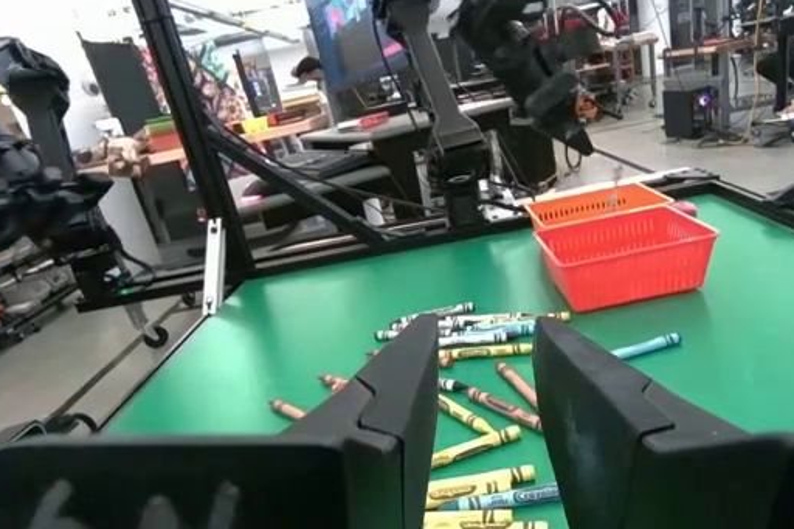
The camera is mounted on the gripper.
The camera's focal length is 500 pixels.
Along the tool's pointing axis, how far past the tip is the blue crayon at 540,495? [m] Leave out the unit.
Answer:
0.133
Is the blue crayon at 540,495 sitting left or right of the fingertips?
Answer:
right
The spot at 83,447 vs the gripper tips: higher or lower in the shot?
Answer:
lower
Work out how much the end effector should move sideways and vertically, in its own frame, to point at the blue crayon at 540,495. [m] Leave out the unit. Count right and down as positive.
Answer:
0.052, 0.188
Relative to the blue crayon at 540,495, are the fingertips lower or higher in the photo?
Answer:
higher
